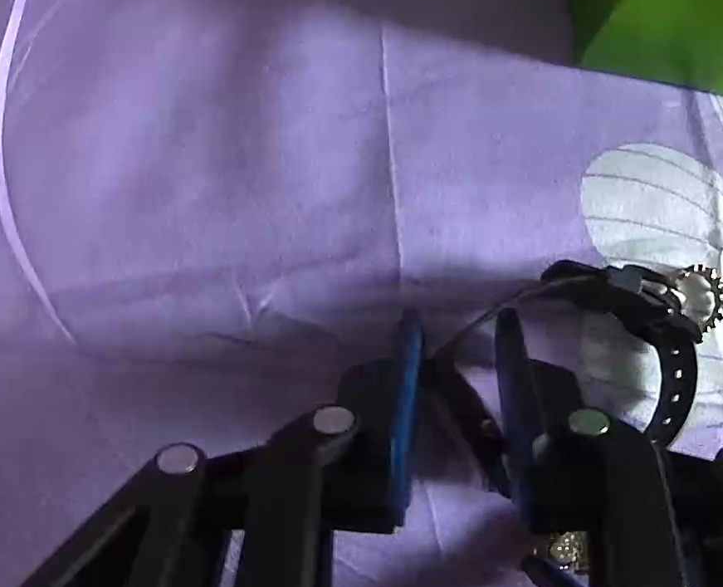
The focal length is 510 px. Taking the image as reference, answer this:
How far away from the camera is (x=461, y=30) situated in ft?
0.483

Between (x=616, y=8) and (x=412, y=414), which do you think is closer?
(x=412, y=414)

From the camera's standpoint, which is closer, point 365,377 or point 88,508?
point 365,377

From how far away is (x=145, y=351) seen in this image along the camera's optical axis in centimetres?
13.4

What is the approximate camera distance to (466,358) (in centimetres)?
13.2

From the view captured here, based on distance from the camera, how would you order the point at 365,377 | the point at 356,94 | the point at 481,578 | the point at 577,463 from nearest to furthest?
the point at 577,463, the point at 365,377, the point at 481,578, the point at 356,94

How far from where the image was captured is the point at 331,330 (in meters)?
0.134

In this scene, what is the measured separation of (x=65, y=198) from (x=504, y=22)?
0.510 feet

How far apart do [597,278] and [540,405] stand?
49mm

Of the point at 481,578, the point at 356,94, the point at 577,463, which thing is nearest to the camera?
the point at 577,463

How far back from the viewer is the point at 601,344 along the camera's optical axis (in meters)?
0.133

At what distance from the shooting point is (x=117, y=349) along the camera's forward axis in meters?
0.134

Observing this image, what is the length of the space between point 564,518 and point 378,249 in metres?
0.087

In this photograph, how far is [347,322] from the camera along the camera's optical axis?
0.441 ft

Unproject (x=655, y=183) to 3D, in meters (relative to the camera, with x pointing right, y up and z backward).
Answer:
(0.092, 0.033, -0.139)

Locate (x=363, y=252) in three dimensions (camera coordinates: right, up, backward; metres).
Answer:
(0.000, 0.011, -0.137)

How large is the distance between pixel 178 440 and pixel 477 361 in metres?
0.084

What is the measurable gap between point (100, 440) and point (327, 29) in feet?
0.471

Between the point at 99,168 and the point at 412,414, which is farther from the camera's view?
the point at 99,168

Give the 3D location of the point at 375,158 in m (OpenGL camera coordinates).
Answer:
(0.004, 0.038, -0.141)

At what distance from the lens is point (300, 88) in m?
0.144

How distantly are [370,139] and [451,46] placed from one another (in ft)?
0.141

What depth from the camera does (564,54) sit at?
14.6cm
